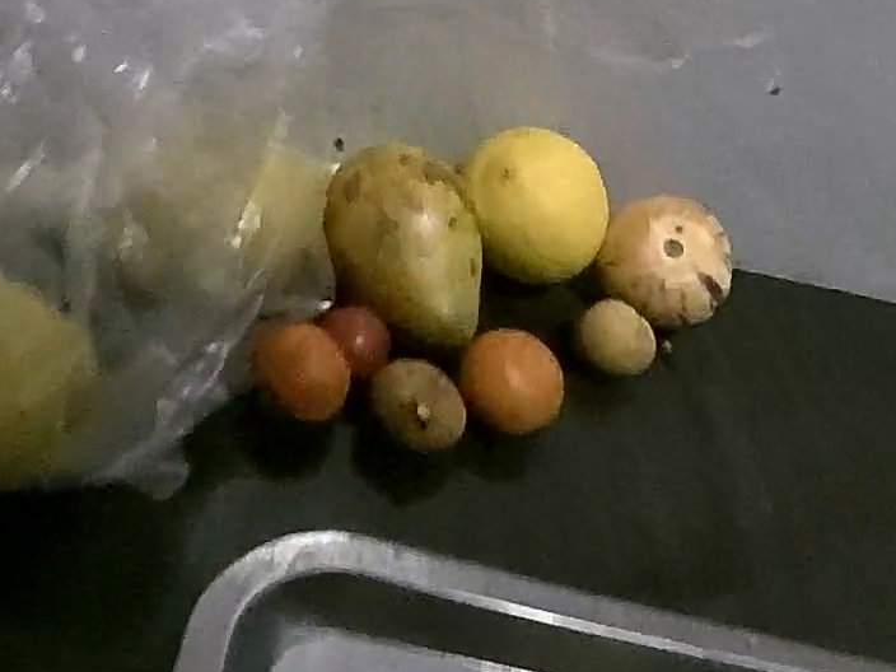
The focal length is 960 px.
### In a horizontally flipped print of this photo, which half, right or left, should you tell a friend to check for the small tan knobbly fruit at [612, 335]?
Left

### Swinging the camera left or right would put the small tan knobbly fruit at [612, 335] farther from the centre of view. Which is it?
Left

### If you rotated this photo by 180 degrees, would the round yellow-green fruit at [533, 185] be the higher of the two, compared with the tan dark-streaked round fruit at [414, 397]?
No

